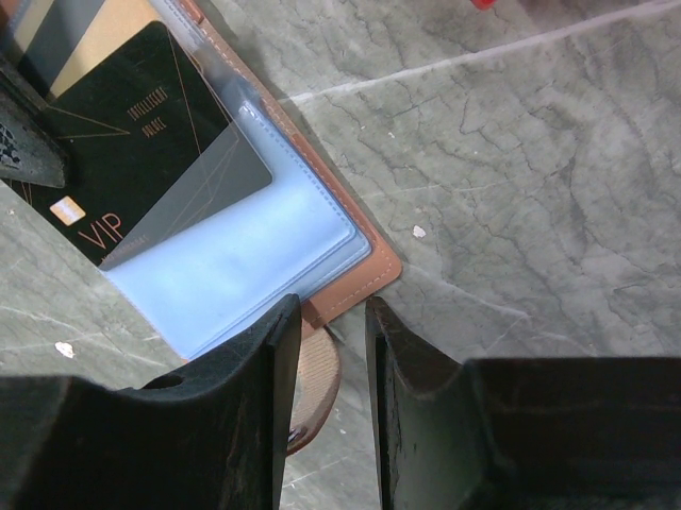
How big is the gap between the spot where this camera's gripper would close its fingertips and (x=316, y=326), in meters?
0.017

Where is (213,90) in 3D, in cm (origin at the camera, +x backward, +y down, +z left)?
(-12.7, -4.9, 4.1)

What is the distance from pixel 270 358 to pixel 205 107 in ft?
0.268

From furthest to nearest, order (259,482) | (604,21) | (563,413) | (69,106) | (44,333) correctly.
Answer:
(44,333) > (69,106) > (604,21) > (259,482) > (563,413)

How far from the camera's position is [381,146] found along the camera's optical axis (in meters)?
0.132

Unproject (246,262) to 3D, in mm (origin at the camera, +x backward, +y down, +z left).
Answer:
(-148, 4, 36)

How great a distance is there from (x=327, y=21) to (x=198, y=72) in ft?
0.135

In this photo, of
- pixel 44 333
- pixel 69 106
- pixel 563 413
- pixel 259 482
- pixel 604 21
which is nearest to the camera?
pixel 563 413

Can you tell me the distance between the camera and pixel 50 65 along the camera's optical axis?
13.6 cm

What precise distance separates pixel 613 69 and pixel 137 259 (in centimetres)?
16.4

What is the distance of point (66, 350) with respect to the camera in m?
0.202

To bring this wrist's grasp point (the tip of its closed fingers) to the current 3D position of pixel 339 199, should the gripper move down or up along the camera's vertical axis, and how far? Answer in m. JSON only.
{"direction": "up", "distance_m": 0.034}

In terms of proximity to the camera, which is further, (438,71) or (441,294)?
(441,294)

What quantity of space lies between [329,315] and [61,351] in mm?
146

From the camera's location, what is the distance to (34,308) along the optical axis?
0.197 meters

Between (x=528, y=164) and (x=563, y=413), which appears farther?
(x=528, y=164)

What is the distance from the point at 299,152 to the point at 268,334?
0.199 ft

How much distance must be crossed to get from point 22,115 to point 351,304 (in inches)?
4.71

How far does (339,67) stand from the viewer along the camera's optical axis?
0.126 metres

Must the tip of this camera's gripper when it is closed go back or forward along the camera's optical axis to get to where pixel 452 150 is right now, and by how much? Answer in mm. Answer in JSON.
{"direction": "back", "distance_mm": 23}

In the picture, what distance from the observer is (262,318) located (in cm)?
12.1

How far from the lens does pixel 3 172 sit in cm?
13.1

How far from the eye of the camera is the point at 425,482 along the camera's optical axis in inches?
2.17

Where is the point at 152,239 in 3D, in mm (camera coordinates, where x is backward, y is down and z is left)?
(-150, -4, 71)

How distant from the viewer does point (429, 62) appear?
120 millimetres

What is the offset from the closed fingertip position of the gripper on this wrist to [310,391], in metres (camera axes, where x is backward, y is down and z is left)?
(-0.021, 0.040, 0.013)
